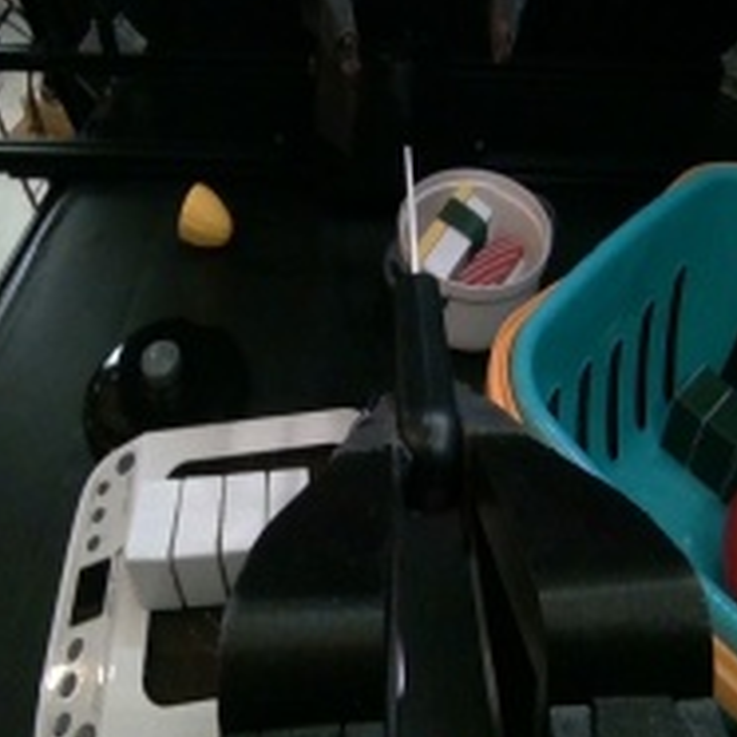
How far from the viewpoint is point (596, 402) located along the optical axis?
36.5 cm

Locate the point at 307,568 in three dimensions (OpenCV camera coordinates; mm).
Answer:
(-8, 20, 83)

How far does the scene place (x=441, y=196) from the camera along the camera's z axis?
0.479 metres

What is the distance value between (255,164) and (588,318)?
341mm

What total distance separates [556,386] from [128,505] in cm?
24.2

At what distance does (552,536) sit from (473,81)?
60.0 centimetres

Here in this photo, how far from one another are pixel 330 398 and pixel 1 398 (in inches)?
8.94

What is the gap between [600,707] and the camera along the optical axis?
0.072 m

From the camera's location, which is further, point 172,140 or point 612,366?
point 172,140

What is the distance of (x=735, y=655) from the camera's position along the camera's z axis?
0.732 ft

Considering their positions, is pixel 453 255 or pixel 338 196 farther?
pixel 338 196

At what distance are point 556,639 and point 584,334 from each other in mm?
273

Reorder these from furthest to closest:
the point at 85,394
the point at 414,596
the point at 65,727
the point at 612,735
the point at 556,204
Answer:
the point at 556,204, the point at 85,394, the point at 414,596, the point at 65,727, the point at 612,735

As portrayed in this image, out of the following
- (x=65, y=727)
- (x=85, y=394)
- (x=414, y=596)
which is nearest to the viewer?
(x=65, y=727)

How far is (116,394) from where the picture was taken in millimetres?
423

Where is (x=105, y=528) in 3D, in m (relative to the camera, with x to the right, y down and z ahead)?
(-0.146, 0.067, 0.352)

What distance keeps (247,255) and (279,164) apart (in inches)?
3.08

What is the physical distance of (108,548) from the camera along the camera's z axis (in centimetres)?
34.4

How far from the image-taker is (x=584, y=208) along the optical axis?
54.5 centimetres

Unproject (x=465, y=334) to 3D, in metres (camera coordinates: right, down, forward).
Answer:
(0.069, -0.018, 0.438)

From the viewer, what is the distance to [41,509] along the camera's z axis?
386 millimetres

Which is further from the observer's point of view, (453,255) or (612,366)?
(453,255)

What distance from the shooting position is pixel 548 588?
76mm
